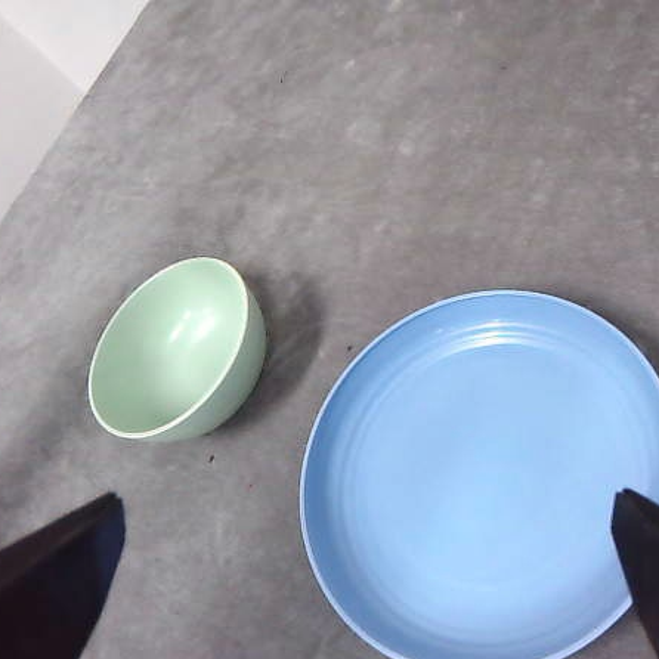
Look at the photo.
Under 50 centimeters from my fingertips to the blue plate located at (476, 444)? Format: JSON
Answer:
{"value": true}
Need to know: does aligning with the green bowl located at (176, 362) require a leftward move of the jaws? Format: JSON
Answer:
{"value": true}
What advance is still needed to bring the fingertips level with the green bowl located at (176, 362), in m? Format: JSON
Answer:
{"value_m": 0.371}
